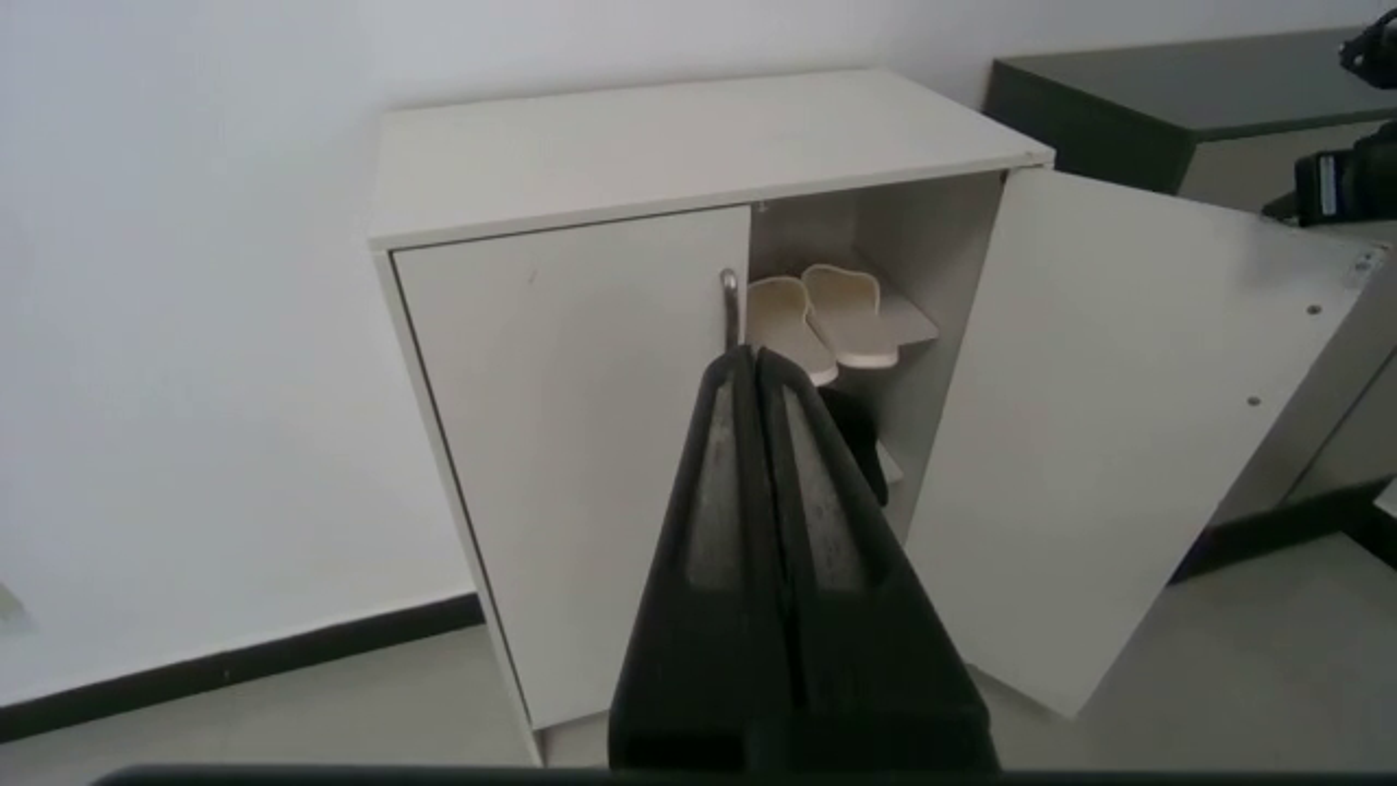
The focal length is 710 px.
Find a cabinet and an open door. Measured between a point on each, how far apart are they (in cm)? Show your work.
Cabinet: at (653, 143), depth ≈ 52.1 cm
Open door: at (1136, 415), depth ≈ 57.5 cm
Offset across the image ≈ 43.8 cm
Depth offset = 57.5 - 52.1 = 5.4 cm
Straight-line distance = √(offset across the image² + depth offset²) = √(43.8² + 5.4²) = 44.1 cm
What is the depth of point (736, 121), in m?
0.565
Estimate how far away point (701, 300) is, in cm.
49.9
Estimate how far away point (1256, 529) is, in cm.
117.7
